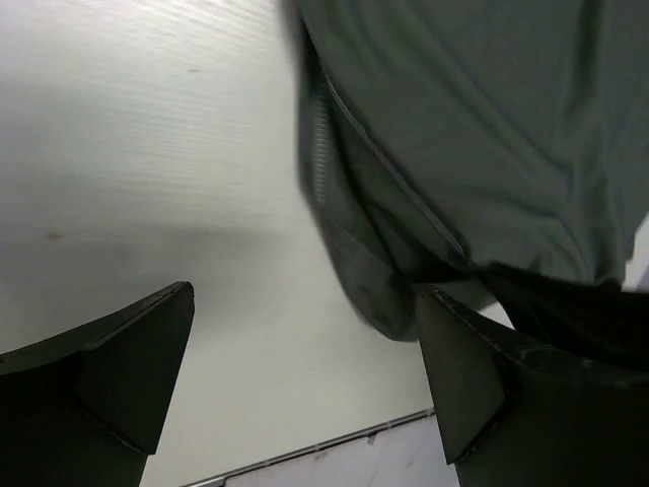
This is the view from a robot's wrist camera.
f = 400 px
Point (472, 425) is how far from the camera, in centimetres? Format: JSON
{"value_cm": 9.5}
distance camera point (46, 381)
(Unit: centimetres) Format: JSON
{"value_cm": 7.1}
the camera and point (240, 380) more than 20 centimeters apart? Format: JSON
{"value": true}
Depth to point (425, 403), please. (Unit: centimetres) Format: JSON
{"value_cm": 45.5}
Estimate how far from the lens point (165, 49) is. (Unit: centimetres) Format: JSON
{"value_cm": 17.7}
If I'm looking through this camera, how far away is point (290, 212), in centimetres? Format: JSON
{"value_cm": 25.0}
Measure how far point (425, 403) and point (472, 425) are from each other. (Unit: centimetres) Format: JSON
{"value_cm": 39.5}
